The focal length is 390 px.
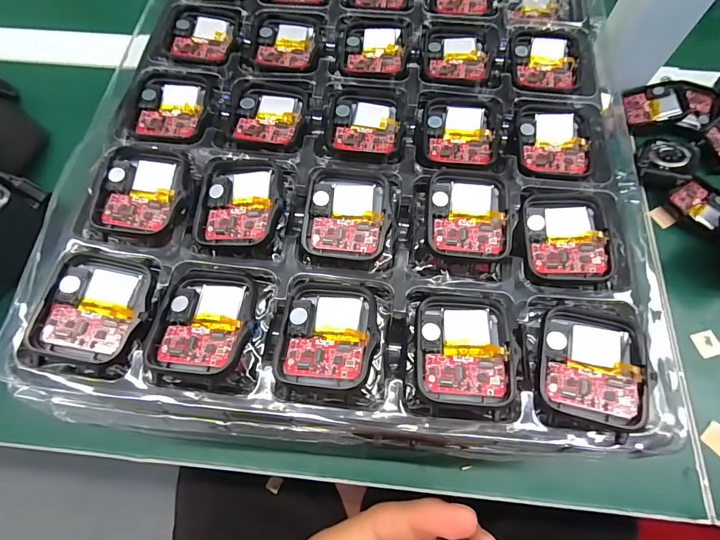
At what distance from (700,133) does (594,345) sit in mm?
251

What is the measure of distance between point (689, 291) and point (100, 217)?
1.153 feet

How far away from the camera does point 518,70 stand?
0.21m

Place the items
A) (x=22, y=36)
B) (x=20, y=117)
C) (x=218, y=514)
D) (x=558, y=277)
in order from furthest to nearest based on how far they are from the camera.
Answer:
1. (x=22, y=36)
2. (x=218, y=514)
3. (x=20, y=117)
4. (x=558, y=277)

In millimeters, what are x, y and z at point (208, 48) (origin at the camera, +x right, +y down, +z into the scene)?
(-86, -126, 220)

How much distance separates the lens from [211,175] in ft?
0.60

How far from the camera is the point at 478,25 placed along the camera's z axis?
230 millimetres

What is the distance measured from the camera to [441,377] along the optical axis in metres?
0.15

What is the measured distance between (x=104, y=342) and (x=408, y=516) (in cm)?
14.4

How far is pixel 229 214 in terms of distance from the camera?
17.7 cm

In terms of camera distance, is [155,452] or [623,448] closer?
[623,448]

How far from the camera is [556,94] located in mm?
208

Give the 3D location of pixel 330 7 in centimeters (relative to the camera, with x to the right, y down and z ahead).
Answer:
(-1.8, -16.1, 23.7)

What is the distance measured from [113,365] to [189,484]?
1.247ft

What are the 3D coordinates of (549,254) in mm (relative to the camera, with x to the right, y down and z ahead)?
(85, -7, 173)

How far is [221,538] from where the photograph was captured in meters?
0.41

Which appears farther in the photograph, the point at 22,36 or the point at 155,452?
the point at 22,36

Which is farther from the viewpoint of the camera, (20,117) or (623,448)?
(20,117)

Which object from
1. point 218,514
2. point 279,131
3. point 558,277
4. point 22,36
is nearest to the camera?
point 558,277

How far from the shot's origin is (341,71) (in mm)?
214

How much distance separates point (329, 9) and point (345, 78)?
6.0 cm

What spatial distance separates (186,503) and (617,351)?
477 millimetres

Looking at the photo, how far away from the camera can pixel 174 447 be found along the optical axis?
0.752ft
